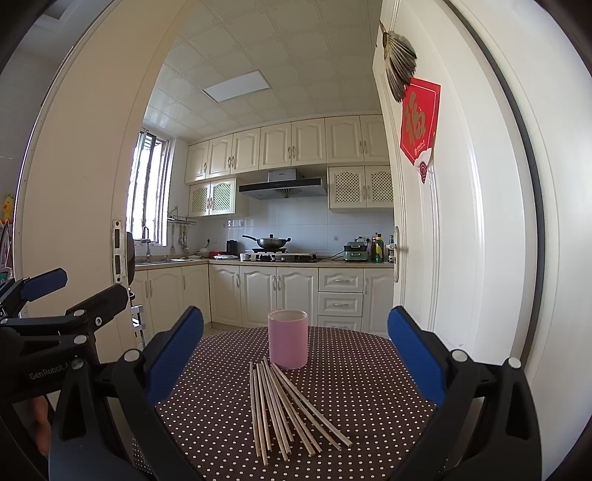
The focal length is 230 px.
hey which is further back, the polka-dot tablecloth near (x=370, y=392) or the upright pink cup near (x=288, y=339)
The upright pink cup is the more distant one.
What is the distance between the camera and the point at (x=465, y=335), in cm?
Roughly 36.7cm.
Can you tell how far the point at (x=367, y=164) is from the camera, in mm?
Maybe 2052mm.
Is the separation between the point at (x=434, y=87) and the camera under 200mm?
No
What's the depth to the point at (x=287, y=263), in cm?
Roughly 206.3cm from the viewpoint.
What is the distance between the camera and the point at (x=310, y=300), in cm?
Depth: 199.7cm.
